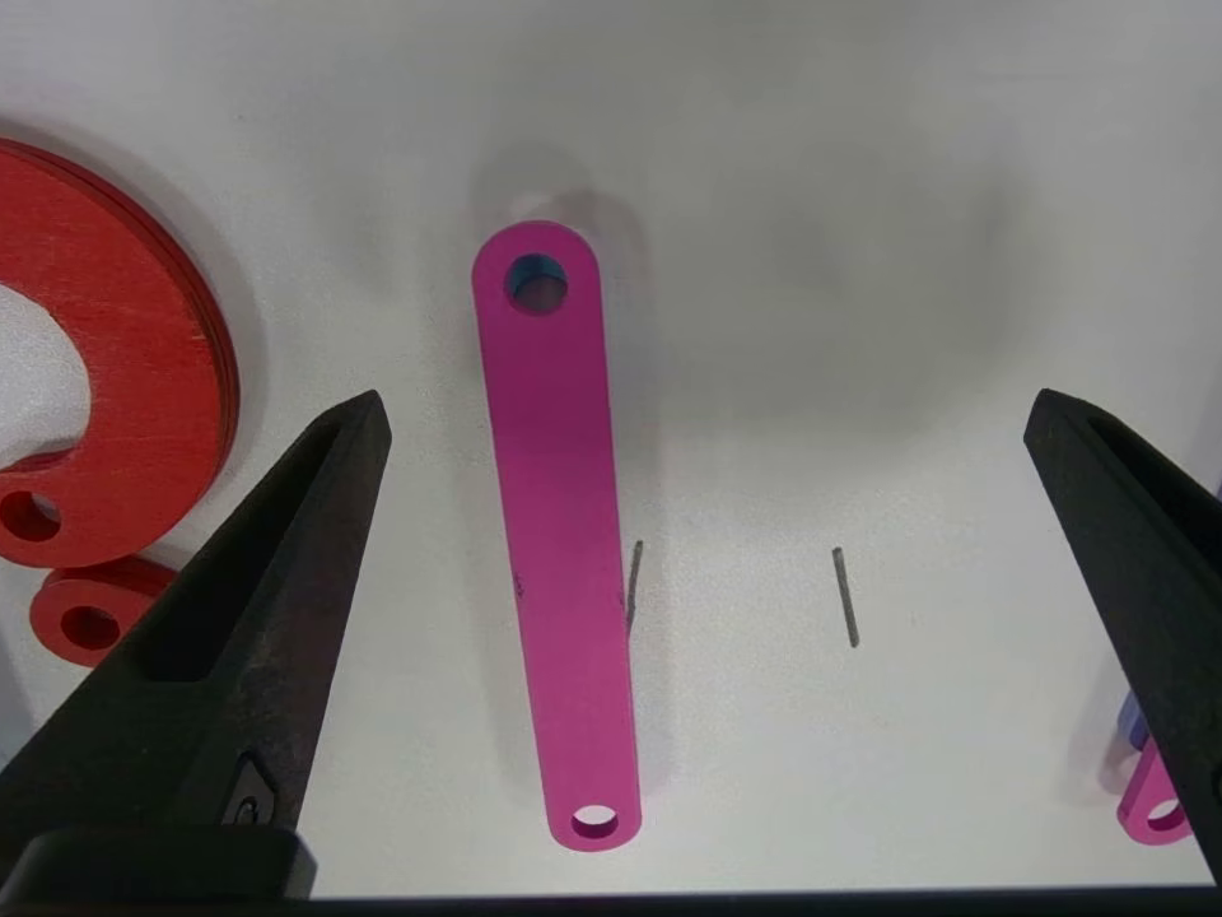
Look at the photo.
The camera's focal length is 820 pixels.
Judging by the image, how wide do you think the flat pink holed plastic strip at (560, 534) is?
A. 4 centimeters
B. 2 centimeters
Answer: B. 2 centimeters
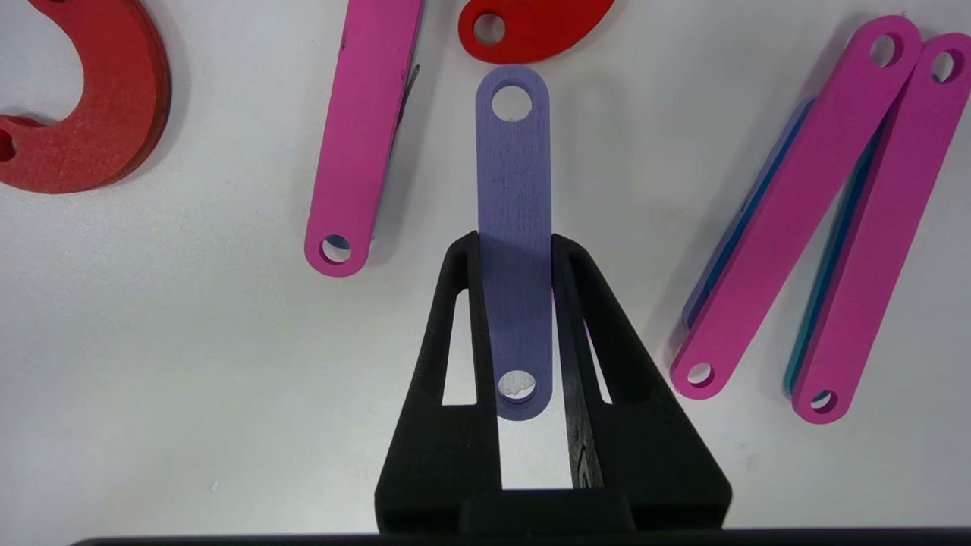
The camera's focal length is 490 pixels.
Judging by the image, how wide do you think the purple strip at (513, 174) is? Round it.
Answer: 2 centimeters
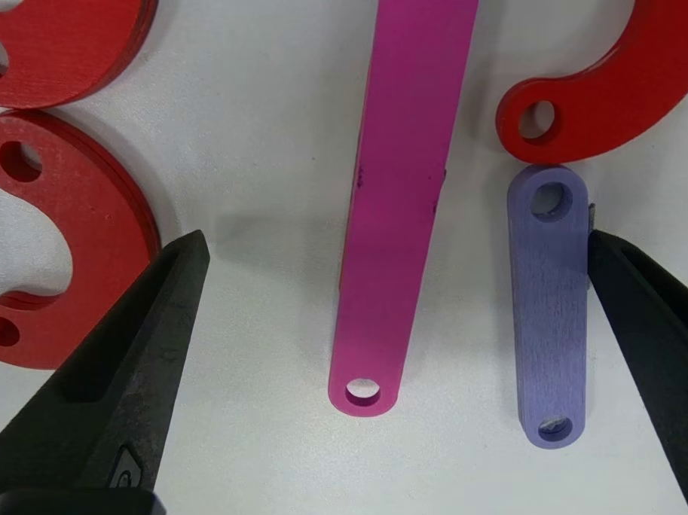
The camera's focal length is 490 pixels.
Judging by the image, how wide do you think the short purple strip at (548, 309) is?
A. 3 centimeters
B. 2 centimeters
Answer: B. 2 centimeters
